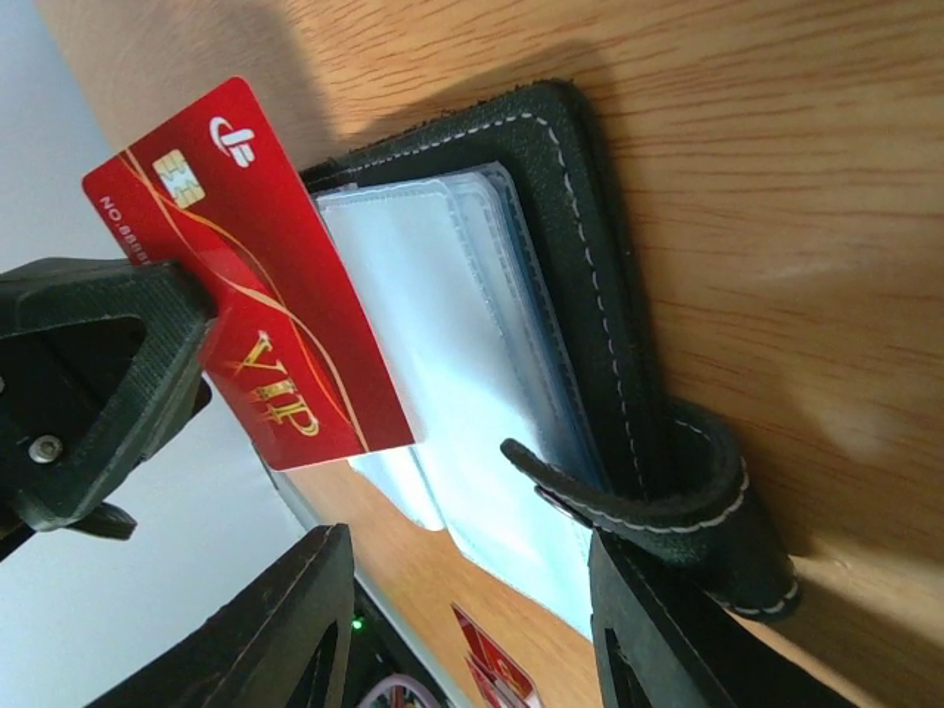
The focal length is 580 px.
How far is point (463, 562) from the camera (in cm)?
19.6
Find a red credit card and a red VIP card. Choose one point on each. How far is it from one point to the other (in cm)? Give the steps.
Red credit card: at (208, 195), depth ≈ 12.1 cm
Red VIP card: at (503, 682), depth ≈ 22.8 cm
Offset in the image plane ≈ 17.8 cm
Depth offset = 22.8 − 12.1 = 10.7 cm
Distance = √(offset in the image plane² + depth offset²) = √(17.8² + 10.7²) = 20.8 cm
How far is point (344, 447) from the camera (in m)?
0.144
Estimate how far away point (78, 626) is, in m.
0.638
